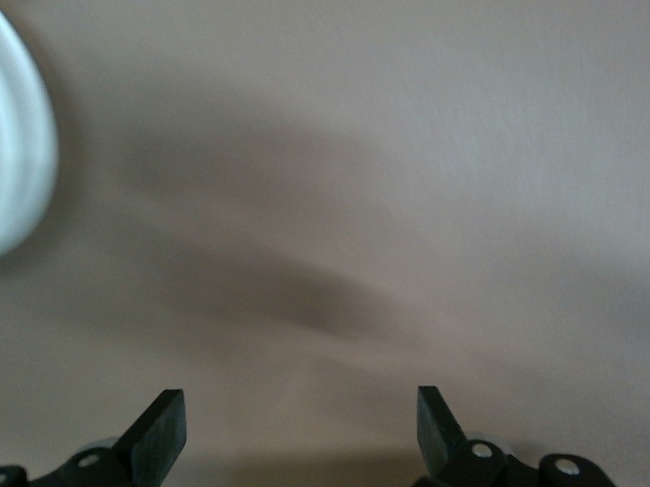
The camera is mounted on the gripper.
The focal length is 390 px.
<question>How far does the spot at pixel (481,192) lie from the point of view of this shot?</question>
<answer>19.7 cm.</answer>
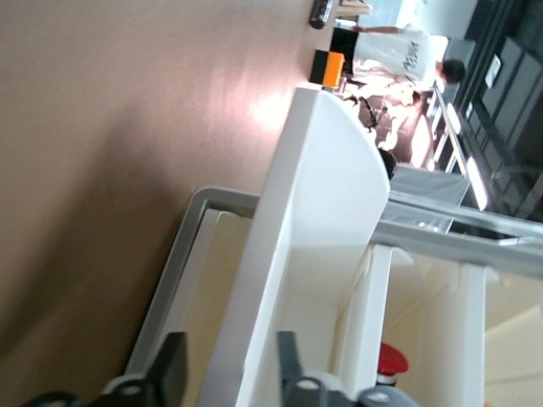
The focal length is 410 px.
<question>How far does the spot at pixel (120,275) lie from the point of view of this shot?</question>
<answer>22.8 cm.</answer>
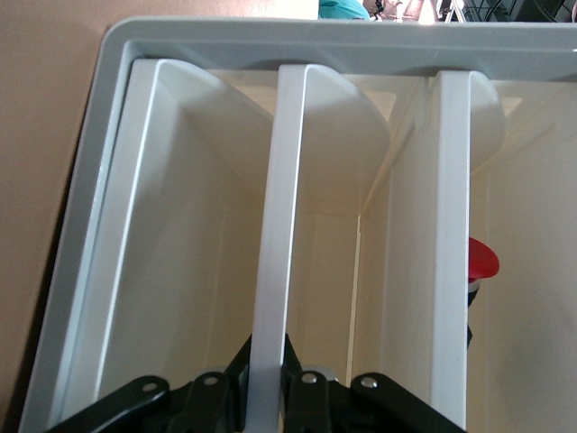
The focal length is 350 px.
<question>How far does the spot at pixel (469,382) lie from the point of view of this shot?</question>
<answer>22.3 cm.</answer>
